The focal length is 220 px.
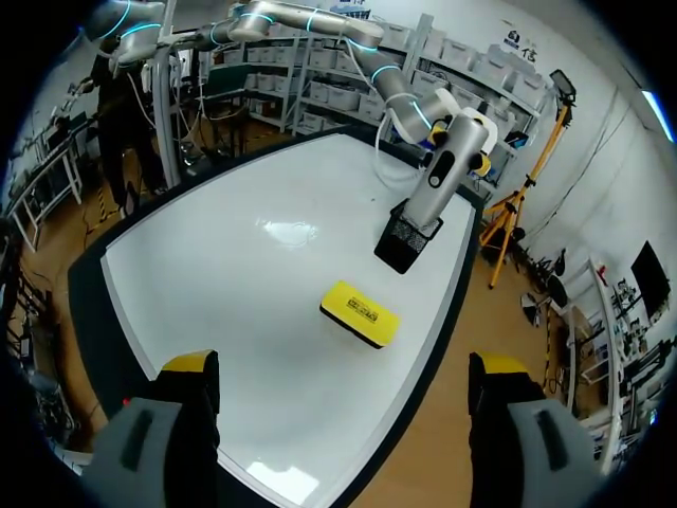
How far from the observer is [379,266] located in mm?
392

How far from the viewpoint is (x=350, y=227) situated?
44.2 centimetres

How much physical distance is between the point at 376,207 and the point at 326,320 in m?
0.299

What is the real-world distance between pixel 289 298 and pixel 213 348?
0.133 m

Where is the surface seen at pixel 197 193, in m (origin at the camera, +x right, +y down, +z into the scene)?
(-0.335, -0.151, 0.414)

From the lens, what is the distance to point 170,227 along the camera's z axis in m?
0.340

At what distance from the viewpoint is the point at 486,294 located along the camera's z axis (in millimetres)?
1492

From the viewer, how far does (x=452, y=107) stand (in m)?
0.367

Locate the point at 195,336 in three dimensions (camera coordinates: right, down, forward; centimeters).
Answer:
(-20.3, 10.5, 24.1)

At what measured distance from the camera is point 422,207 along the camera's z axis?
0.300 m

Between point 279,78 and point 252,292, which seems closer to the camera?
point 252,292

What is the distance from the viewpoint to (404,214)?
331mm

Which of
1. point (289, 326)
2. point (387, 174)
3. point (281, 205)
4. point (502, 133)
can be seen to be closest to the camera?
point (289, 326)

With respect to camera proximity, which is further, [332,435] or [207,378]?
[332,435]

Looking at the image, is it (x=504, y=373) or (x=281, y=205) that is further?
(x=281, y=205)

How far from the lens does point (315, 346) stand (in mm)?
279

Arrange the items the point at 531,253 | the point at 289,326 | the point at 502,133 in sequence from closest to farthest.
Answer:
the point at 289,326
the point at 502,133
the point at 531,253

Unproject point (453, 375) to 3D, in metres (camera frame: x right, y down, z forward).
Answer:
(0.630, 0.668, 1.047)

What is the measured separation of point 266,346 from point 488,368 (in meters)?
0.259

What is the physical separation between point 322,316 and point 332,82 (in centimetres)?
276.1

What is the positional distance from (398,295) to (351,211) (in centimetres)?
21.4

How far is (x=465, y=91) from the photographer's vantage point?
1.186 metres

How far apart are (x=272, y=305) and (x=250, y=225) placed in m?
0.169
